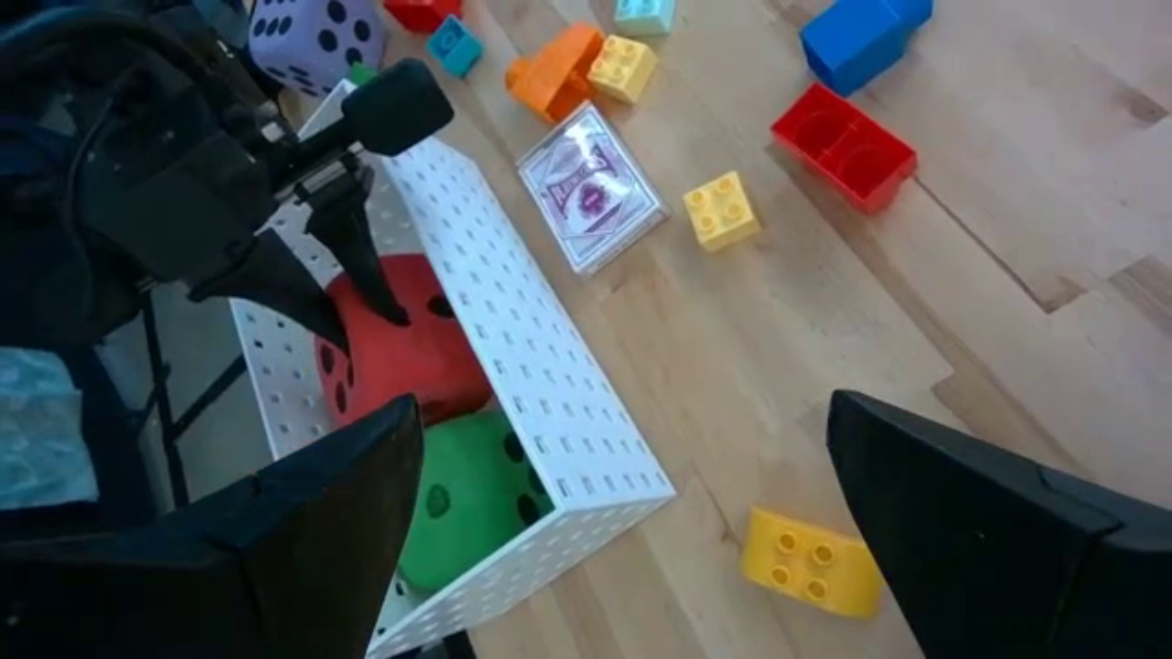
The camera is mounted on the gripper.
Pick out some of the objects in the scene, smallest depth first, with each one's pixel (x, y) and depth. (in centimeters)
1. yellow toy block: [832, 572]; 26.6 cm
2. white perforated bin: [599, 475]; 26.6 cm
3. red toy block: [867, 163]; 27.7 cm
4. blue toy block: [850, 43]; 29.2 cm
5. teal toy block: [478, 491]; 29.4 cm
6. yellow toy block: [720, 211]; 32.4 cm
7. playing card deck: [586, 185]; 37.2 cm
8. yellow toy block: [623, 68]; 37.3 cm
9. orange toy block: [553, 81]; 38.5 cm
10. purple dice: [308, 46]; 47.5 cm

